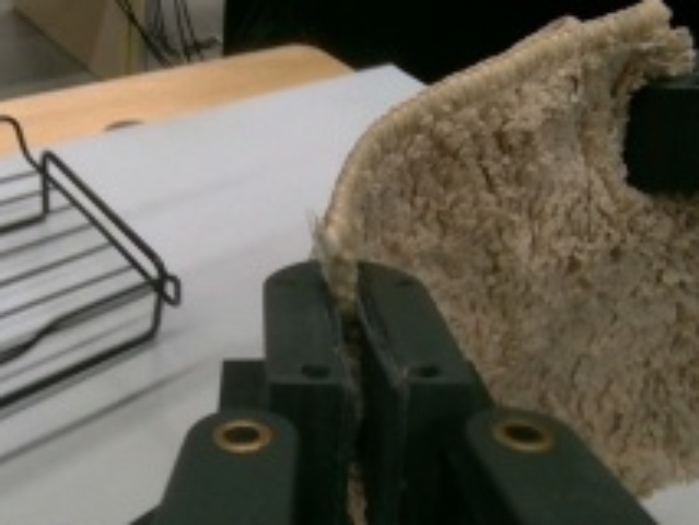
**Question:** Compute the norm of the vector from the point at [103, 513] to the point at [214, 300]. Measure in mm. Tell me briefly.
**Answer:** My estimate is 132 millimetres.

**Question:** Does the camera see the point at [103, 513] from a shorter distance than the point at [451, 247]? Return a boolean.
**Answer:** False

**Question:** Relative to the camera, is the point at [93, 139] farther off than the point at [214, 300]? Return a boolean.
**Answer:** True

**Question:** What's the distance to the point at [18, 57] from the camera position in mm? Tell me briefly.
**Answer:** 1749 millimetres from the camera.

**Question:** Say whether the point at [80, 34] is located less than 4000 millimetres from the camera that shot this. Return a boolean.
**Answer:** True

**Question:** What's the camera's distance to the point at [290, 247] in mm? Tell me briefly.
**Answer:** It's 413 millimetres away.

